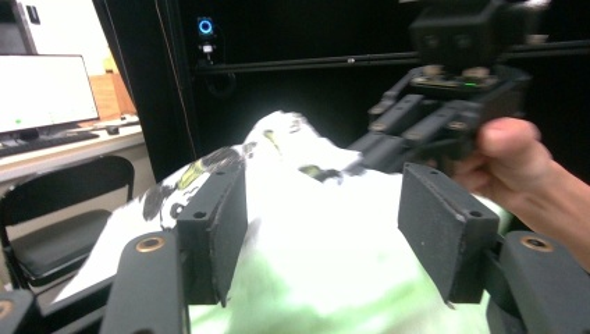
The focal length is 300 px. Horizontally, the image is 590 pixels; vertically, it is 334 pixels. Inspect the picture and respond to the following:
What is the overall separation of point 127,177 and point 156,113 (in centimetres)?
35.3

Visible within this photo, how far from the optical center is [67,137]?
1.555 metres

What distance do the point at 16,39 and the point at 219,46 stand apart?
3.674 metres

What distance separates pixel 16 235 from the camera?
1232 mm

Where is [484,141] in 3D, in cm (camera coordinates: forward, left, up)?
(17.9, -11.4, 1.5)

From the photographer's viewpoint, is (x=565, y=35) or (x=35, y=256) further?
(x=35, y=256)

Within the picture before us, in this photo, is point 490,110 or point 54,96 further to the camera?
point 54,96

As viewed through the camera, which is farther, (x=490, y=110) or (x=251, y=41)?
(x=251, y=41)

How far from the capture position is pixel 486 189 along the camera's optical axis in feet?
0.788

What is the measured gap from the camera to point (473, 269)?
0.241 ft

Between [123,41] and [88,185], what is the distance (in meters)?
0.617

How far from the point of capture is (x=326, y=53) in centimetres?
123.1

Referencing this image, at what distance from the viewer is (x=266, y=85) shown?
4.666 feet

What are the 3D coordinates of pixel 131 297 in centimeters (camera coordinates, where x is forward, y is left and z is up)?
(5.4, 2.9, -2.4)

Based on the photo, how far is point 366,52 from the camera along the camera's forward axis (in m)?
1.155

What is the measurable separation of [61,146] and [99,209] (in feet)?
1.112

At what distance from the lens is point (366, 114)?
4.021 feet
